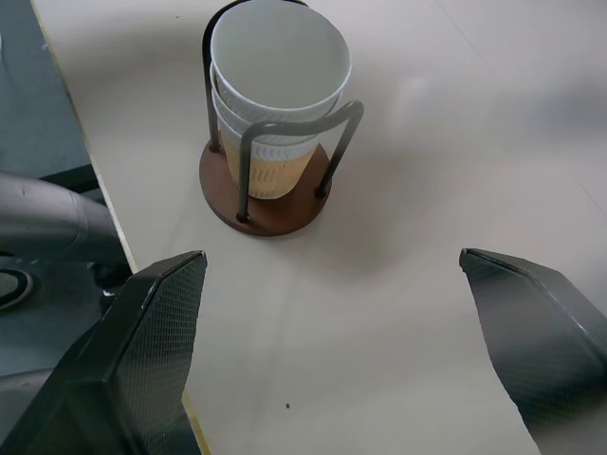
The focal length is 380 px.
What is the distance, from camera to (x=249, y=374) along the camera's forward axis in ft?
0.835

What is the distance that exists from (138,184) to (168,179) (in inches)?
0.88

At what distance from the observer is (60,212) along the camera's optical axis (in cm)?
44.1

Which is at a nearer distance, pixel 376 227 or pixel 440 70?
pixel 376 227

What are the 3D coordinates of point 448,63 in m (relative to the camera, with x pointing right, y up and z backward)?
(0.158, 0.176, -0.392)

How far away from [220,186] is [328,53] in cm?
13.6

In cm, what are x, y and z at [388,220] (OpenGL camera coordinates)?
(7.5, 0.8, -31.1)

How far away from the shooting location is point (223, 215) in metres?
0.283

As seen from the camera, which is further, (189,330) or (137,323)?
(189,330)

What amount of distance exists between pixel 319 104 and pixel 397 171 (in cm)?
16.7

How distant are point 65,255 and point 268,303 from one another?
1.158 ft

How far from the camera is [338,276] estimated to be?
28.8cm

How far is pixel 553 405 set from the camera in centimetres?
6.9

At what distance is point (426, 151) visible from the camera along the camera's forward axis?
0.344m

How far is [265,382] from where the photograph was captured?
0.255 metres

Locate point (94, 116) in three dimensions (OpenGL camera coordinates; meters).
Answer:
(-0.169, 0.094, -0.305)

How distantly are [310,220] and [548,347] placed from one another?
0.228 m

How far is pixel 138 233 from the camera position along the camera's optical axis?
278 millimetres

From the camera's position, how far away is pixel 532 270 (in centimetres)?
7.8

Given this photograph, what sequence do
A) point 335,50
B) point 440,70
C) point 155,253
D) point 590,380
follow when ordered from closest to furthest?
point 590,380
point 335,50
point 155,253
point 440,70

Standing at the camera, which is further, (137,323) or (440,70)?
(440,70)

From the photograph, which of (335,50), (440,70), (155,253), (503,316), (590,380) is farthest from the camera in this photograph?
(440,70)

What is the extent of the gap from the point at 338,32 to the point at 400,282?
0.187 meters
